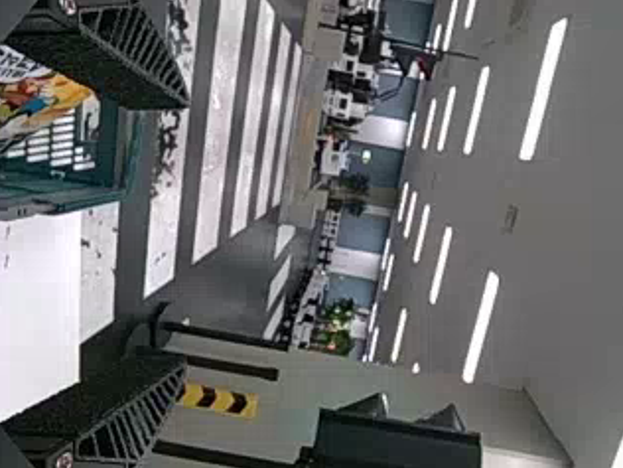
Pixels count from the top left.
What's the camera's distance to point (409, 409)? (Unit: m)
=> 2.72 meters
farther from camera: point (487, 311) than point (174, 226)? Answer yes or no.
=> yes
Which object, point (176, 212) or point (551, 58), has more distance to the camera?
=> point (551, 58)
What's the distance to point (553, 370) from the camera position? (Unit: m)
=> 2.77 meters
